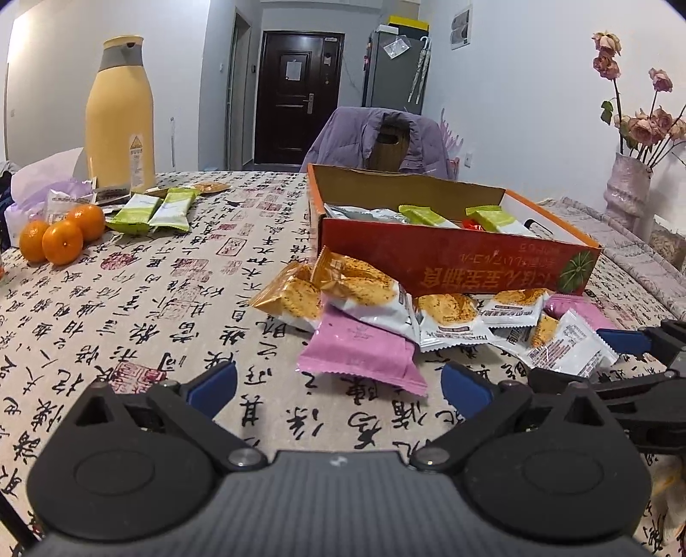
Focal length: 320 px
Is there an orange cardboard box in view? -> Yes.
Do you have the yellow thermos in sight? -> Yes.
Where in the image do you see a purple jacket, and how far from the camera (in cm)? -> (344, 140), 114.9 cm
